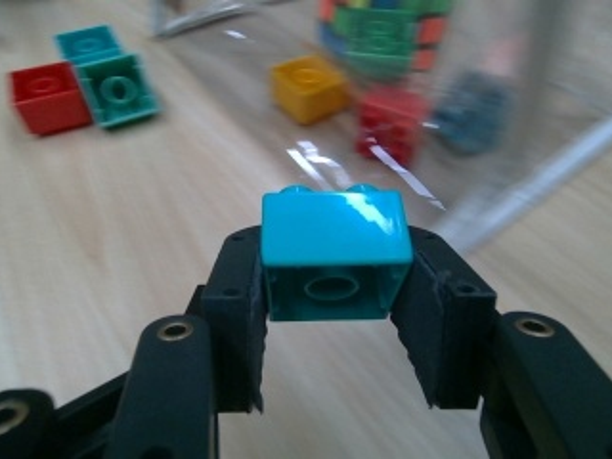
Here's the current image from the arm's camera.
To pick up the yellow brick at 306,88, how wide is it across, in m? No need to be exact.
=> 0.04m
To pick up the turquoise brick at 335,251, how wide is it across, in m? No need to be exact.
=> 0.03m
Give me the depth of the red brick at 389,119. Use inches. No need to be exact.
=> Roughly 8in.
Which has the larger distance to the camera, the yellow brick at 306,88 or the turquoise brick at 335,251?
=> The yellow brick is further away.
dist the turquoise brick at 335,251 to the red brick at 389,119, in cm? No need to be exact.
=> Somewhere around 14cm.
